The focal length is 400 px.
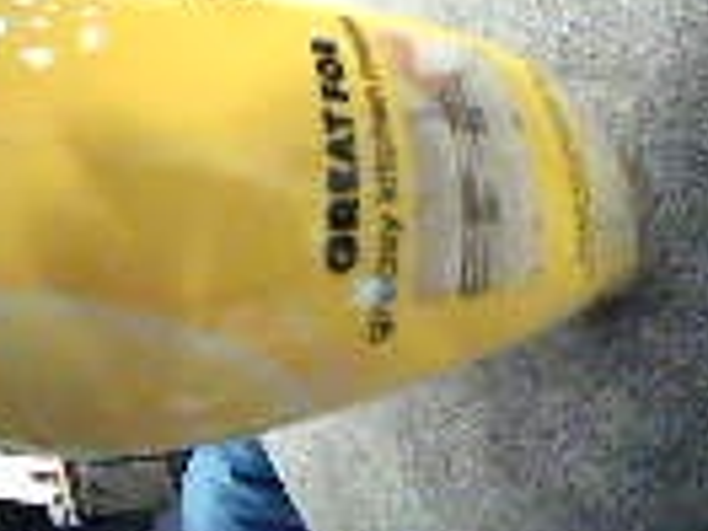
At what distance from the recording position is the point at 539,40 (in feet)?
0.313

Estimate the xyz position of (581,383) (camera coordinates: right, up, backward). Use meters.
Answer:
(0.057, -0.034, -0.099)

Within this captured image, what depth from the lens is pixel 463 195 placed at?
0.181ft

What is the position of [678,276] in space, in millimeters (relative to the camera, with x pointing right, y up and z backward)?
(73, -8, -78)

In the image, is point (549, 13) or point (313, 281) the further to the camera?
point (549, 13)

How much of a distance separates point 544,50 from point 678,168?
5.0 cm

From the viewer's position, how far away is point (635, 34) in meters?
0.075

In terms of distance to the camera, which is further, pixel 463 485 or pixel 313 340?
pixel 463 485

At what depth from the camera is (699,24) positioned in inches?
2.43

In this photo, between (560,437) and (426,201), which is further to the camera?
(560,437)

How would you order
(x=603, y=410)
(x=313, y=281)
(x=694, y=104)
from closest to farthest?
(x=313, y=281) < (x=694, y=104) < (x=603, y=410)

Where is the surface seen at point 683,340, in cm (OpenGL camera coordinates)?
(7.3, -2.3, -7.8)

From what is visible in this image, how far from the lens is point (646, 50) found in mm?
74

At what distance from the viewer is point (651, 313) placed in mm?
84

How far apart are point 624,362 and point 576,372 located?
13 millimetres

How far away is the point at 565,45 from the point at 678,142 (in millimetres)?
42

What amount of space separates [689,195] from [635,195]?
0.043 ft

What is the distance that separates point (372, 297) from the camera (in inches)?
2.05

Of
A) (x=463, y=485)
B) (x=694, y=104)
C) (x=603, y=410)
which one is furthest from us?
(x=463, y=485)

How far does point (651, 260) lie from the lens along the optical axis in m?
0.082

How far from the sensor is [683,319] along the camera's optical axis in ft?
0.255
